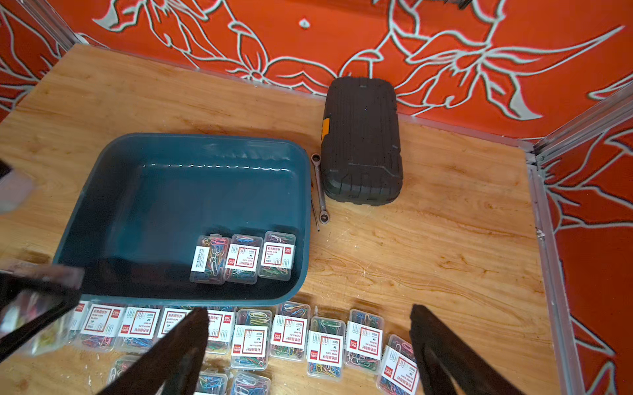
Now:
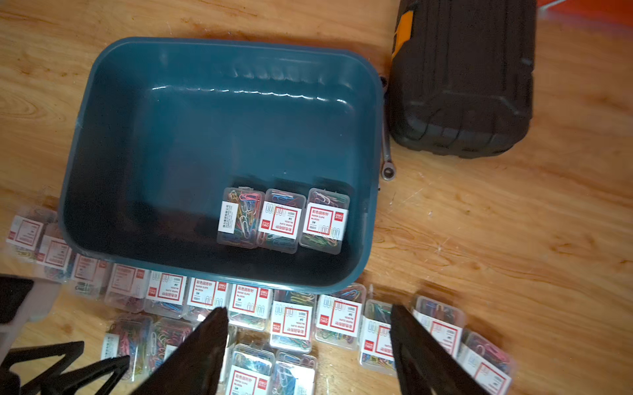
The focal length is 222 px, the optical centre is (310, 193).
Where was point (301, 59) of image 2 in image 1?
[259, 145]
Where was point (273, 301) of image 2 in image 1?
[235, 325]
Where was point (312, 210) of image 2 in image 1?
[267, 247]
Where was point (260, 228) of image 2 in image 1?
[227, 265]
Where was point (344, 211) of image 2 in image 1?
[292, 246]
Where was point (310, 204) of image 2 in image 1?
[266, 243]
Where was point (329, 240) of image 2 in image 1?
[281, 269]
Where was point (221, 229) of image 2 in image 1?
[193, 269]
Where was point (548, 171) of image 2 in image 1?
[429, 212]
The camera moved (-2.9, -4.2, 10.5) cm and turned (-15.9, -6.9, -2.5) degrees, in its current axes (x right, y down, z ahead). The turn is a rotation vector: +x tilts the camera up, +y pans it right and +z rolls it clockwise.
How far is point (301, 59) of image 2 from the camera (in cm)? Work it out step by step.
Match in image 1: (259, 145)
Lens distortion: small, but non-square pixels can throw off triangulation
Estimated depth ≈ 26.4 cm
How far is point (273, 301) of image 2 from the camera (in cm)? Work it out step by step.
Match in image 1: (235, 325)
Lens distortion: small, but non-square pixels can throw off triangulation
Estimated depth ≈ 27.0 cm
